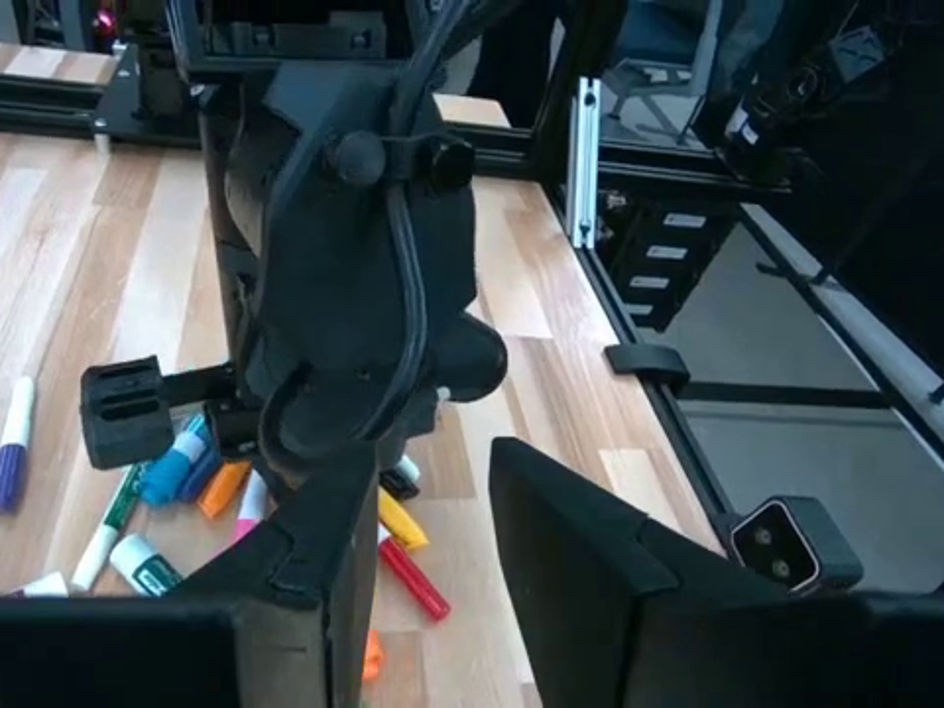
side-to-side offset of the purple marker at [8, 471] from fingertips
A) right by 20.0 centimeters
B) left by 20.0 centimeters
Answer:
B) left by 20.0 centimeters
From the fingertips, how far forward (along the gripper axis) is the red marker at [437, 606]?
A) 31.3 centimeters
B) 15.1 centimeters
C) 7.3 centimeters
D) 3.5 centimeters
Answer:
B) 15.1 centimeters
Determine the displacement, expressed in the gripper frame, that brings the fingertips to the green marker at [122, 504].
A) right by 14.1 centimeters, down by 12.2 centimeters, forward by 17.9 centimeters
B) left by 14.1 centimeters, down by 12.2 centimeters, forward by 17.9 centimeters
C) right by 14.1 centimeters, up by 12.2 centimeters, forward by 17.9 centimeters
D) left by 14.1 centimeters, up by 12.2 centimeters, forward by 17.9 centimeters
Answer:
B) left by 14.1 centimeters, down by 12.2 centimeters, forward by 17.9 centimeters
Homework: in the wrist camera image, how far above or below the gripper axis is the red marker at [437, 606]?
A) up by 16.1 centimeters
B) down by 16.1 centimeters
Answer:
B) down by 16.1 centimeters
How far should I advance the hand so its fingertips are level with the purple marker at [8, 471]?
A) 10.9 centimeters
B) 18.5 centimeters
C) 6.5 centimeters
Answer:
B) 18.5 centimeters
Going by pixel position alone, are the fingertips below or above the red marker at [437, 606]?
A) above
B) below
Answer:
A) above
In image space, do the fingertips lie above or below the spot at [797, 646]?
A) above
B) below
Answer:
A) above
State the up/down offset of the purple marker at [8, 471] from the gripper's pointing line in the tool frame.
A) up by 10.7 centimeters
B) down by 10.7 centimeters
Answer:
B) down by 10.7 centimeters
